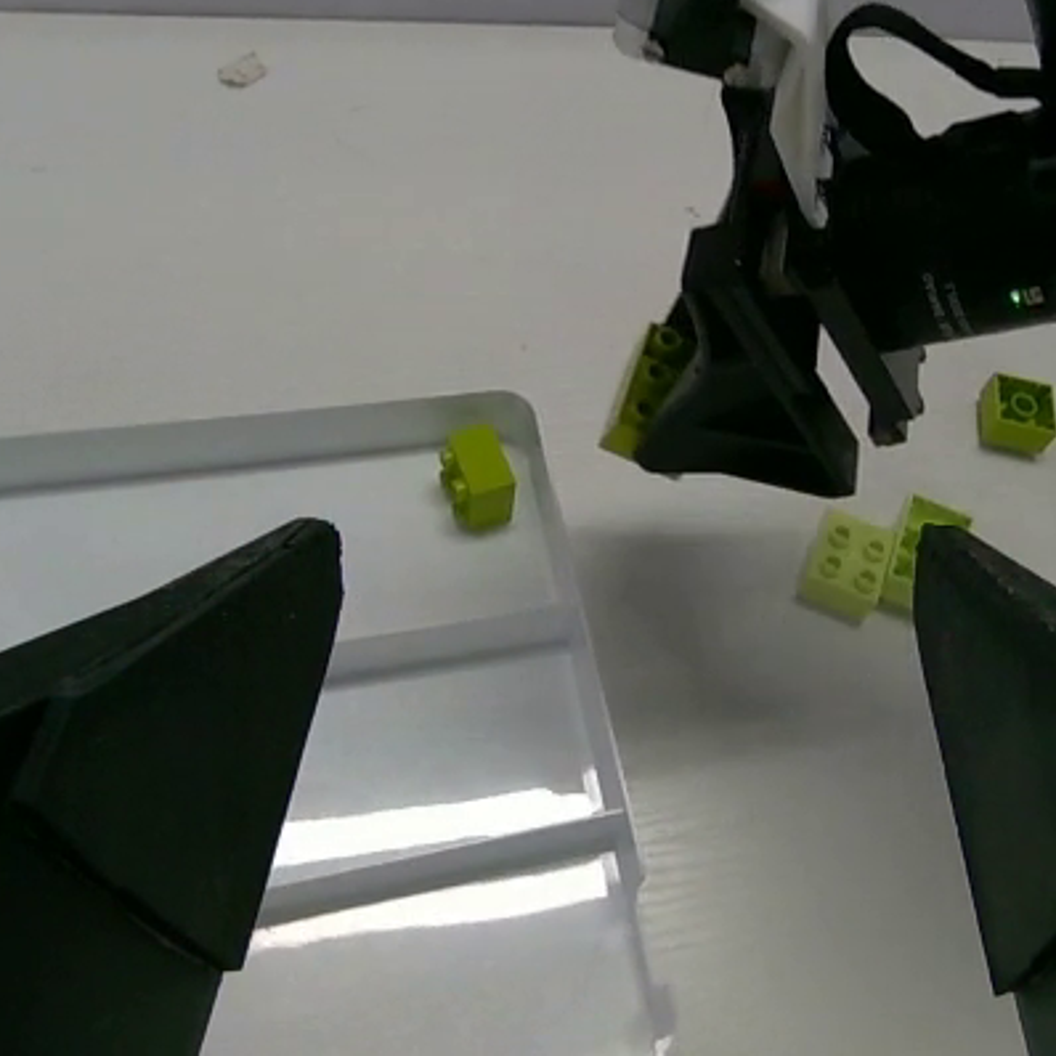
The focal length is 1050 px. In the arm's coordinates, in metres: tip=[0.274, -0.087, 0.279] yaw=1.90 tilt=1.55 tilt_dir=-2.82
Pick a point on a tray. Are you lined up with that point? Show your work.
Tray: at (452, 911)
Going straight down, the gripper lands at: (486, 946)
Gap right in the image ≈ -0.014 m
Gap up in the image ≈ 0.010 m
Image right, in the arm's axes = (cos(yaw), sin(yaw)) = (cos(1.90), sin(1.90)) = (-0.323, 0.946)
Image up, in the arm's axes = (-sin(yaw), cos(yaw)) = (-0.946, -0.323)
Move = gap right × image right + gap up × image up = -0.014 × (-0.323, 0.946) + 0.010 × (-0.946, -0.323) = (-0.005, -0.016) m
New position = tip + move = (0.274, -0.087) + (-0.005, -0.016) = (0.269, -0.103) m
Distance to move = √((-0.005)² + (-0.016)²) = 0.017 m
Lined up (within 0.02 m)? 0.017 < 0.02, so yes
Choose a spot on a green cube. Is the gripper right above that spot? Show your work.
Green cube: at (847, 558)
Going straight down, the gripper lands at: (486, 946)
Gap right in the image ≈ 0.138 m
Gap up in the image ≈ 0.156 m
Image right, in the arm's axes = (cos(yaw), sin(yaw)) = (cos(1.90), sin(1.90)) = (-0.323, 0.946)
Image up, in the arm's axes = (-sin(yaw), cos(yaw)) = (-0.946, -0.323)
Move = gap right × image right + gap up × image up = 0.138 × (-0.323, 0.946) + 0.156 × (-0.946, -0.323) = (-0.192, 0.080) m
New position = tip + move = (0.274, -0.087) + (-0.192, 0.080) = (0.082, -0.007) m
Distance to move = √((-0.192)² + 0.080²) = 0.208 m
Lined up (within 0.02 m)? 0.208 ≥ 0.02, so no
